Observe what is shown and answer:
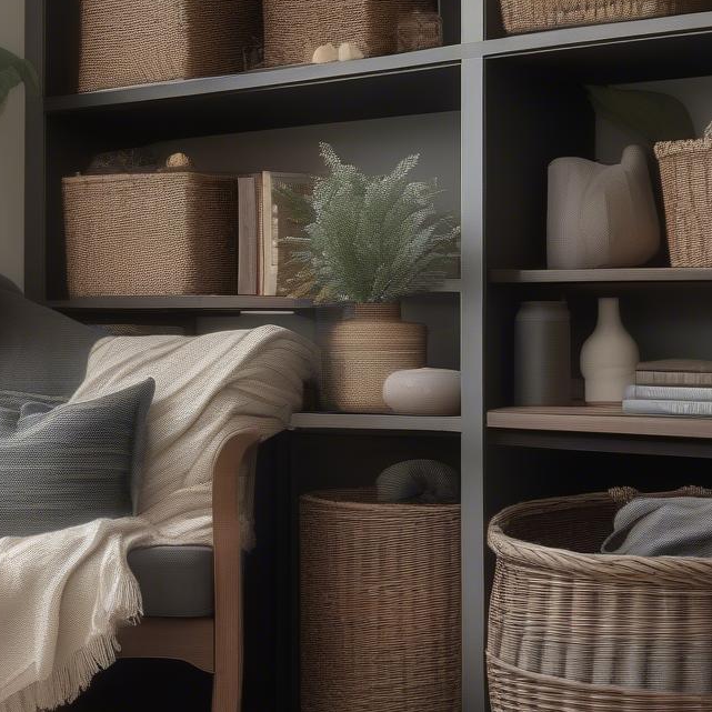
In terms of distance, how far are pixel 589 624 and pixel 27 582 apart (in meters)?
1.00

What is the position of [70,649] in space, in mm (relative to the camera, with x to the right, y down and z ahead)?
(-486, 499, 2487)

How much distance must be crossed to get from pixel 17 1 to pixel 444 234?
135cm

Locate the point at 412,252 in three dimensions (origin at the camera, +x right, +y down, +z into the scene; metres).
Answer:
(0.11, -0.20, 2.85)

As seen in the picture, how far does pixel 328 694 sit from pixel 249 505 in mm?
406

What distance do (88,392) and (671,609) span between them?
1424mm

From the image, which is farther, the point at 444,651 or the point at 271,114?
the point at 271,114

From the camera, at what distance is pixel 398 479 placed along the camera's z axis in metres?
2.92

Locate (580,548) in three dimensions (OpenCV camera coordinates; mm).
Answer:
(407, 348, 2628)

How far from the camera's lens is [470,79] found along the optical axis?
278 centimetres

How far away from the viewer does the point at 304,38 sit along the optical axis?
3.13 meters

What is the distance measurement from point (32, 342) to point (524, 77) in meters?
1.20

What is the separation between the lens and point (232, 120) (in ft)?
11.7

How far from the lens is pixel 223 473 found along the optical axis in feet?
8.42

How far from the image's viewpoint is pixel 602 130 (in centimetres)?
313

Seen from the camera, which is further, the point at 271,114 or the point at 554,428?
the point at 271,114

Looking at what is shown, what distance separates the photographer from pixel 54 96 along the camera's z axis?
357 centimetres

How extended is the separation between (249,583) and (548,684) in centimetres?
108

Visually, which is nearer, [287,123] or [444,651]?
[444,651]

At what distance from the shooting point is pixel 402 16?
9.93 feet

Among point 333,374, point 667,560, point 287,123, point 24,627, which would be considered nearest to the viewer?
point 667,560

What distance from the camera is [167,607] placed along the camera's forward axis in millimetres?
2555

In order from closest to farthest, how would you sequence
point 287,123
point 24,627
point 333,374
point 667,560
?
point 667,560 < point 24,627 < point 333,374 < point 287,123
